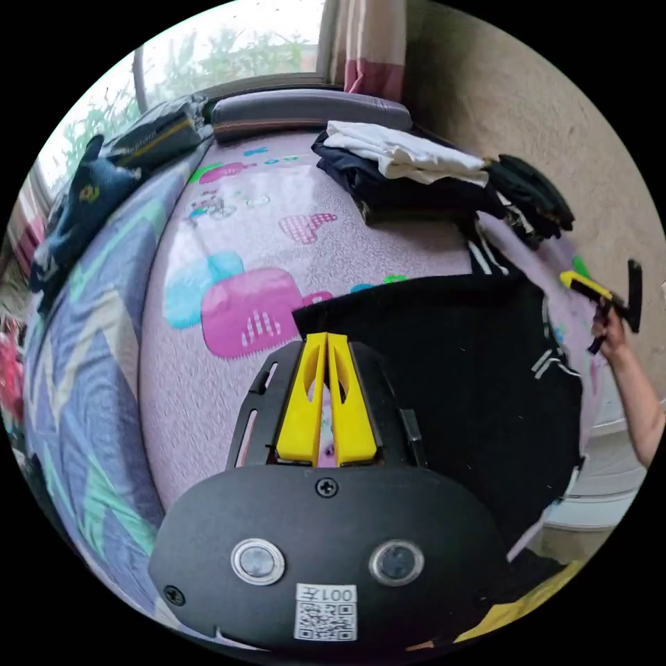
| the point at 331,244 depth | 315 millimetres |
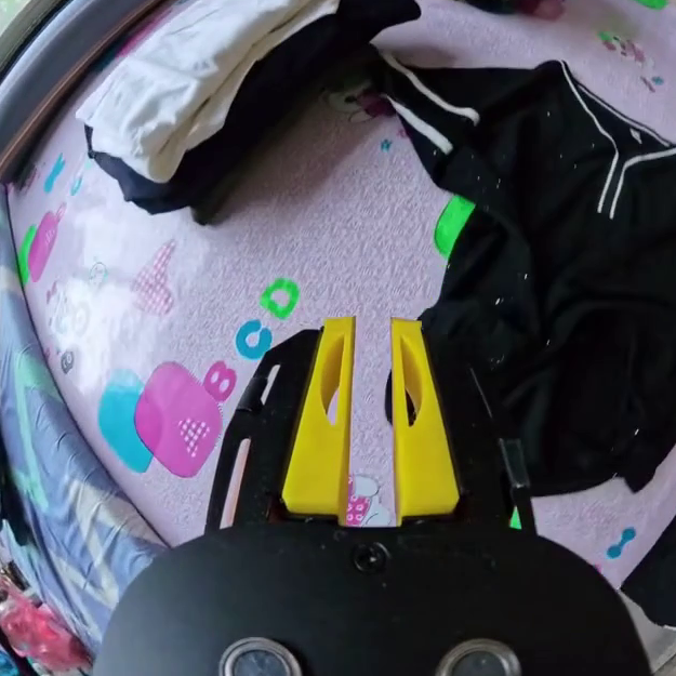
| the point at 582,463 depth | 284 millimetres |
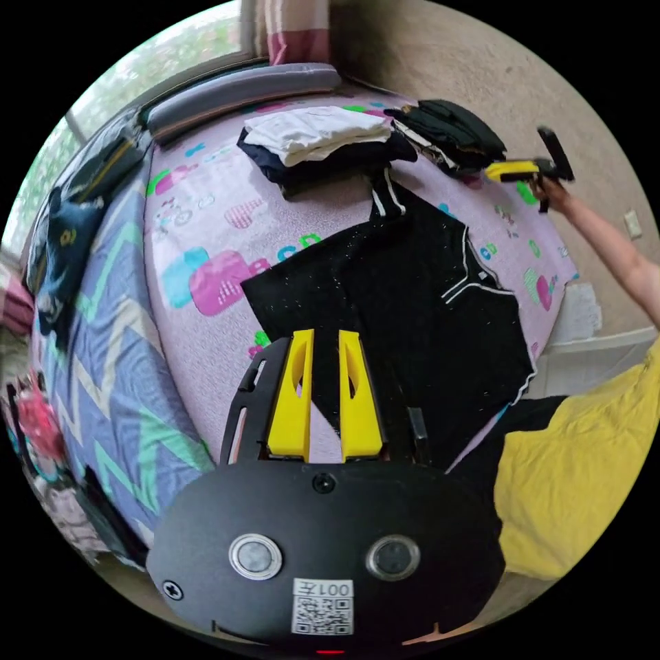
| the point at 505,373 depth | 424 millimetres |
